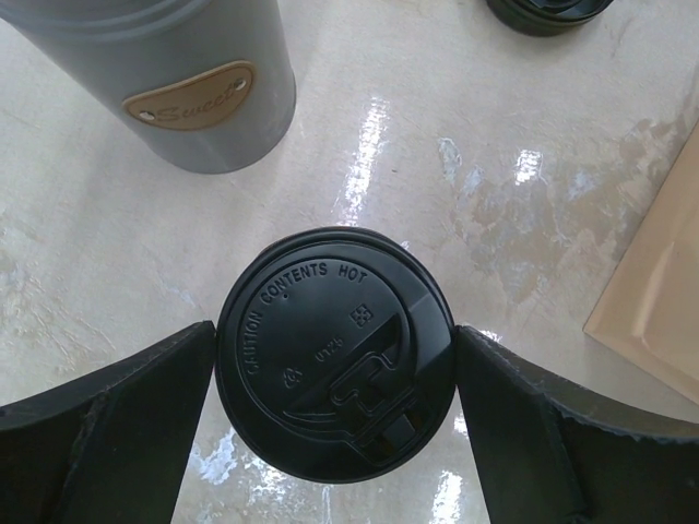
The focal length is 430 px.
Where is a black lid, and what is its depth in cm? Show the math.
Pixel: (335, 379)
Edges: (335, 228), (335, 481)
Size in pixels = 481 − 228 = 253 px
Actual size ≈ 8.3 cm
Depth = focal length × actual size / size in pixels = 430 × 8.3 / 253 = 14.1 cm
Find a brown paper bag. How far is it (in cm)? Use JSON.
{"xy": [661, 319], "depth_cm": 26.8}
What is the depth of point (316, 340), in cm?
14.0
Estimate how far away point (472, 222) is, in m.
0.271
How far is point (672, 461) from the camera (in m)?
0.049
